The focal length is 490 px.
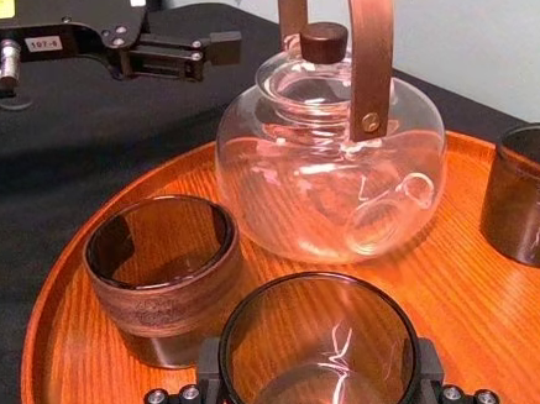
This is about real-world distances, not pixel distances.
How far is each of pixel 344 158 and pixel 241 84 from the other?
30.5 centimetres

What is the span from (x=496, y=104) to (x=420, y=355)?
0.355 meters

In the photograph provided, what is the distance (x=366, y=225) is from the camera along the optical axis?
258 millimetres

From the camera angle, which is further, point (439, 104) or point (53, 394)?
point (439, 104)

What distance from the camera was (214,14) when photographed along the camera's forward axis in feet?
2.481

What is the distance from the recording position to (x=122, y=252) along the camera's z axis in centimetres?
26.1

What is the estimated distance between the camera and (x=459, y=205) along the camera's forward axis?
0.321 m

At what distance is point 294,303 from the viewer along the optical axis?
189mm

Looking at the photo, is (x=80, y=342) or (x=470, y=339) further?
(x=80, y=342)

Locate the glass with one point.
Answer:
(316, 356)

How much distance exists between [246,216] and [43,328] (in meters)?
0.123

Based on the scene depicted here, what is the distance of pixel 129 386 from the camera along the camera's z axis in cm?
23.6

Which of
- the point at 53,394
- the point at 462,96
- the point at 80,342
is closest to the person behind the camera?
the point at 53,394

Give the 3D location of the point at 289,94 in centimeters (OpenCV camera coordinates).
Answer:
(1.1, -5.9, 26.8)

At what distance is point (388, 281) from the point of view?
0.896 ft

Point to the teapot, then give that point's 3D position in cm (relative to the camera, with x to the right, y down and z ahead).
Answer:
[329,141], at (3.1, -3.1, 25.3)

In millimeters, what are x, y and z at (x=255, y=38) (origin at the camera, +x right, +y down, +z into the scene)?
(-19, -215, 645)

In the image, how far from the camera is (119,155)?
431 millimetres

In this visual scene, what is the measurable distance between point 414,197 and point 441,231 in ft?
0.165
